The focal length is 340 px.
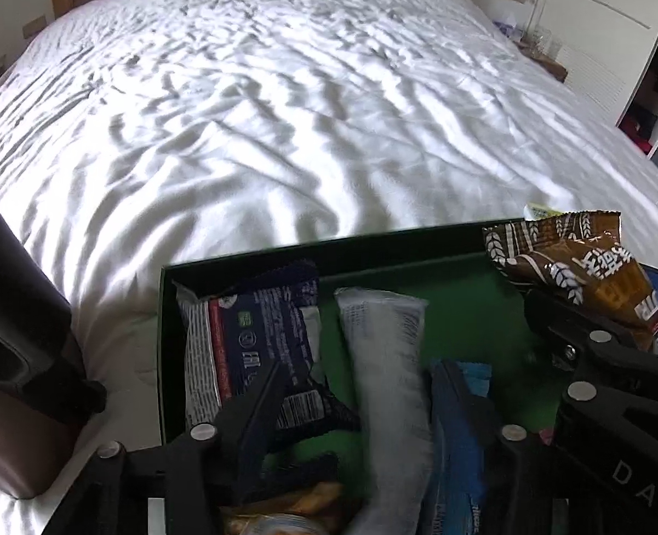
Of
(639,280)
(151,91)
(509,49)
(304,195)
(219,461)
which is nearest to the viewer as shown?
(219,461)

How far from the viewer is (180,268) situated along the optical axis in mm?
160

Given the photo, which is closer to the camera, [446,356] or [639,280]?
[639,280]

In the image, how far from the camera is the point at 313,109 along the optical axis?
0.993 feet

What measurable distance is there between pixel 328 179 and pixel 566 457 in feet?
0.715

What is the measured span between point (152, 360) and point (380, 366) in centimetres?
12.7

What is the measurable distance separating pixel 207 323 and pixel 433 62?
493 millimetres

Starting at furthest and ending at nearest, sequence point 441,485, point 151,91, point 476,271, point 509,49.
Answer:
point 509,49, point 151,91, point 476,271, point 441,485

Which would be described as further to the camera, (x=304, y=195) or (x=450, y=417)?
(x=304, y=195)

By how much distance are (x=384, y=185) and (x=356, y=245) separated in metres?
0.074

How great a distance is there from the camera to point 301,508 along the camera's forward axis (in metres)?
0.106

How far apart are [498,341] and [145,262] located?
21.8 cm

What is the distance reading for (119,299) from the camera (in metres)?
0.178

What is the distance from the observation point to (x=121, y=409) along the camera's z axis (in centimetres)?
14.8

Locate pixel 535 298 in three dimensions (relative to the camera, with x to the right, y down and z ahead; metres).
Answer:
(0.078, 0.011, 0.110)

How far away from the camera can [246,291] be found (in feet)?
0.517

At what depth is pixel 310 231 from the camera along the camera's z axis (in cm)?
20.8

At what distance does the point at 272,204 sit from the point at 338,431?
0.475 ft

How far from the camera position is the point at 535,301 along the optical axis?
110mm

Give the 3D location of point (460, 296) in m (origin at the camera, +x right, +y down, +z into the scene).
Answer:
(0.080, 0.017, 0.193)

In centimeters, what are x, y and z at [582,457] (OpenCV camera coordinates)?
(5.7, 4.3, 5.1)

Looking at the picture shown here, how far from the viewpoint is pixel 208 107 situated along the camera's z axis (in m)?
0.301

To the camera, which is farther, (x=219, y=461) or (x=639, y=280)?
(x=639, y=280)
